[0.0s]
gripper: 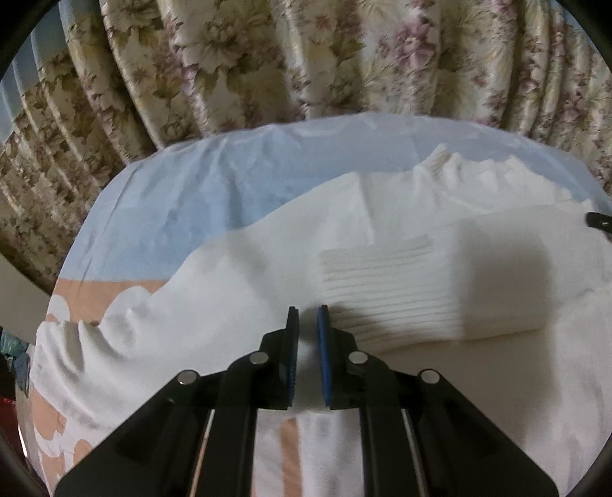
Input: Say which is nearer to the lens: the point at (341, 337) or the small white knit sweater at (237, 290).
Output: The point at (341, 337)
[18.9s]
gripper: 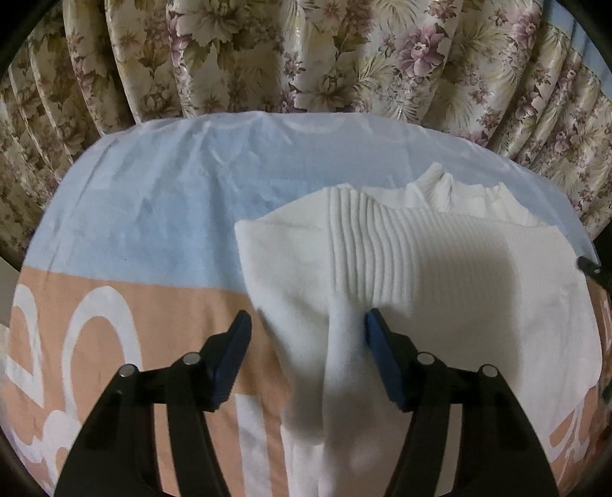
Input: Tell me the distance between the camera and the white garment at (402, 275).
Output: 14.0 cm
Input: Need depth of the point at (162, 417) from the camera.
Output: 9.7 cm
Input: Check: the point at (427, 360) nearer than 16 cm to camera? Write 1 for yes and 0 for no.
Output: 1
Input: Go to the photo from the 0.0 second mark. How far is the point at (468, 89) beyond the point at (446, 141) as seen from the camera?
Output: 11.7 cm
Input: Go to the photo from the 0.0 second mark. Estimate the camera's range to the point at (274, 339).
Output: 9.3 cm
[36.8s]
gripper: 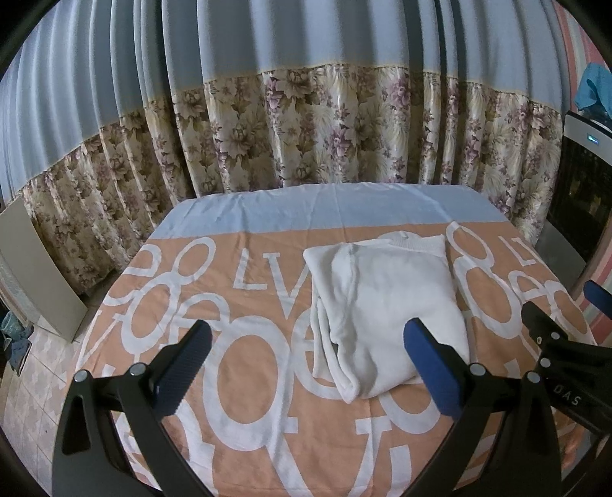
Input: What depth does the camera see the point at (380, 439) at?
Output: 18.3 cm
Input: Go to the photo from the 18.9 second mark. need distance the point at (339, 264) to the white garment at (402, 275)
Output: 4.2 cm
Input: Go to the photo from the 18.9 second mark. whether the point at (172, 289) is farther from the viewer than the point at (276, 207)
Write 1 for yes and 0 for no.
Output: 0
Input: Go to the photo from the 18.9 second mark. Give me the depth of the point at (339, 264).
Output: 13.9 cm
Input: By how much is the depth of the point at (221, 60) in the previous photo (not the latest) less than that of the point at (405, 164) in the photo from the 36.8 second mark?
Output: 46.7 cm
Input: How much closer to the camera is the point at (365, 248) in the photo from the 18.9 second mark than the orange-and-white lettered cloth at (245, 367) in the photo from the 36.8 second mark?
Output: 12.2 cm
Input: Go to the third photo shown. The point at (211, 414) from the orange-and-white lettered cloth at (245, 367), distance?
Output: 8.0 cm
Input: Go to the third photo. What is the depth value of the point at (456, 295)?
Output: 32.8 cm
